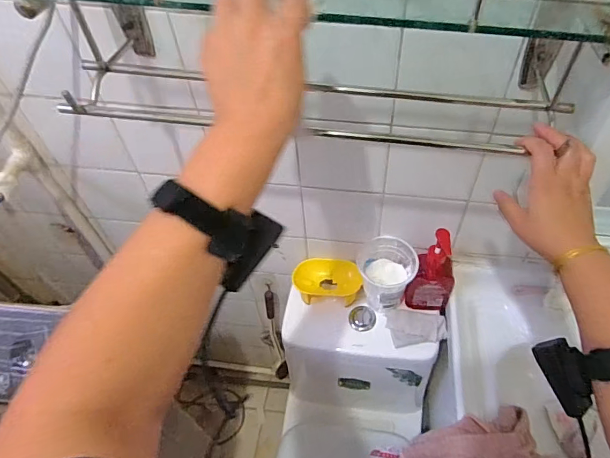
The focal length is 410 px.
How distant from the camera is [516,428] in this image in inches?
28.48

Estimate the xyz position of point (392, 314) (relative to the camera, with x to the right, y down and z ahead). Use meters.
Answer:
(0.194, 0.185, 0.887)

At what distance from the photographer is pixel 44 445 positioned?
243mm

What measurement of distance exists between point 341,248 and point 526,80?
528 millimetres

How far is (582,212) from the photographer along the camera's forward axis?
407mm

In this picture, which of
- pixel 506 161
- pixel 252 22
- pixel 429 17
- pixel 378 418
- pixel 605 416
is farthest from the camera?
pixel 378 418

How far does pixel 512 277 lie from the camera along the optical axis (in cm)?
88.1

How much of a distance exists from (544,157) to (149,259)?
39.3 cm

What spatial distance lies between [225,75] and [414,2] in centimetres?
29.4

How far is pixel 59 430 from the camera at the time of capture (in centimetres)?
24.8

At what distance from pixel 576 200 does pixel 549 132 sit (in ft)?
0.275

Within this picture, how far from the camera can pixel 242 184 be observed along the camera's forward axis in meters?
0.311

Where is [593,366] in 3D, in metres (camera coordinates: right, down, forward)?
(0.271, 0.128, 0.361)

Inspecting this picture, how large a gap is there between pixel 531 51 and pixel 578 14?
68 millimetres

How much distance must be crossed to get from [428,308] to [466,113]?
0.449 metres

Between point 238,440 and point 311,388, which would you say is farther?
point 238,440

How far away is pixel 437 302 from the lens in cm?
85.3

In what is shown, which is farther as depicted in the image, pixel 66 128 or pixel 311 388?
pixel 311 388

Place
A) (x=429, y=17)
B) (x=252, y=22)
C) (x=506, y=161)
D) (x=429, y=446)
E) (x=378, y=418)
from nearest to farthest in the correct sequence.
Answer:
(x=252, y=22) < (x=429, y=17) < (x=506, y=161) < (x=429, y=446) < (x=378, y=418)

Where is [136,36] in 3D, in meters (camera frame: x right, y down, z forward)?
(-0.227, -0.267, 0.585)

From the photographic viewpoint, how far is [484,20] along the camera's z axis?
489 millimetres

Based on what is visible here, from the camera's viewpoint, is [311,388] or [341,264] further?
[311,388]

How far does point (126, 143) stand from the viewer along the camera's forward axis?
2.515ft
